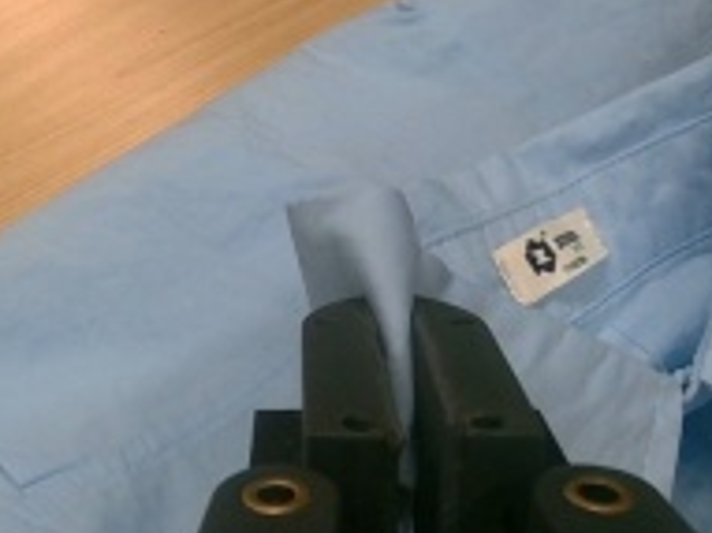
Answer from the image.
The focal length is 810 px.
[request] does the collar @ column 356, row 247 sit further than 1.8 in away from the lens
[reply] Yep.
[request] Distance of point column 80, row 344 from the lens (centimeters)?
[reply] About 20.0 cm.
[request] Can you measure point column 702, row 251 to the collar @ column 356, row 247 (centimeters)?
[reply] About 10.0 cm.
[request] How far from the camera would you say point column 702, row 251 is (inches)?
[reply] About 6.9 in.
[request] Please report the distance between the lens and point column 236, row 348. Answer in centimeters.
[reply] About 19.9 cm.
